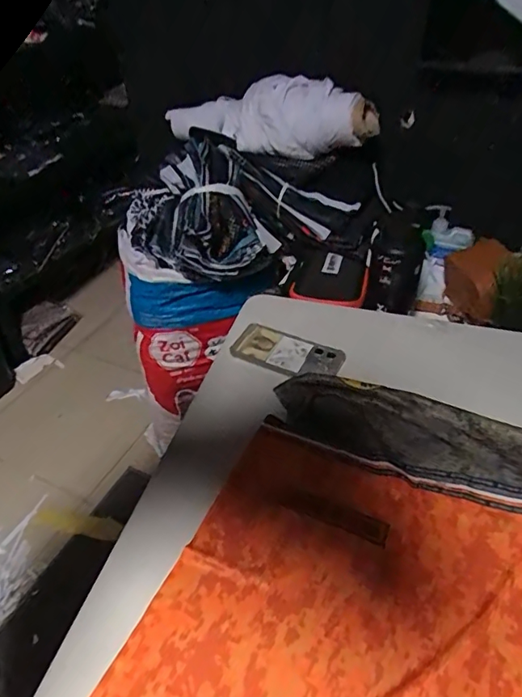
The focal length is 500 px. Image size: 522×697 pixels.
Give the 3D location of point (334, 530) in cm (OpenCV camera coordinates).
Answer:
(8.4, 20.9, 57.4)

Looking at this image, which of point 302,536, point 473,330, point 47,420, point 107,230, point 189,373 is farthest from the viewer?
point 107,230

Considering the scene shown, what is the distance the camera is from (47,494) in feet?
4.939

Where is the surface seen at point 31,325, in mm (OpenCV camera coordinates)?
(-889, -89, 1944)

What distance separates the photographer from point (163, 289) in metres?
1.108

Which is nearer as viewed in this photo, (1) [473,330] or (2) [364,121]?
(1) [473,330]

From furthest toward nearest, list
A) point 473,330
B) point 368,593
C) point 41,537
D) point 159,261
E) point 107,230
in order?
point 107,230 → point 41,537 → point 159,261 → point 473,330 → point 368,593

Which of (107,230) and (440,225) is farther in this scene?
(107,230)

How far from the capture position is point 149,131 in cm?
131.2

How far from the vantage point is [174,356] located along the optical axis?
1230mm

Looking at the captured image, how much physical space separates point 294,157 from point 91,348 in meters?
1.249

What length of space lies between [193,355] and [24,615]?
769 mm

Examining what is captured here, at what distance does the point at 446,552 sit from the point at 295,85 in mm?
864

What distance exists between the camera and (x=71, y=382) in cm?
189.5

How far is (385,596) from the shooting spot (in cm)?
51.3

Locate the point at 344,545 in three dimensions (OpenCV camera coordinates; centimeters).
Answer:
(9.4, 22.0, 56.1)

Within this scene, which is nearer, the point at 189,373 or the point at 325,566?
the point at 325,566

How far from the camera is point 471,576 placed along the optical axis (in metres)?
0.527

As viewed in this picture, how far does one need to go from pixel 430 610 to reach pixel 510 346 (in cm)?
46.7

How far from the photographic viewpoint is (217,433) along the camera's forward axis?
27.14 inches

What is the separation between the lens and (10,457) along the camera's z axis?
1.645 m

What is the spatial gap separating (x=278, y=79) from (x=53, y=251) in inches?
48.41

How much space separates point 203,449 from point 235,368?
150 millimetres
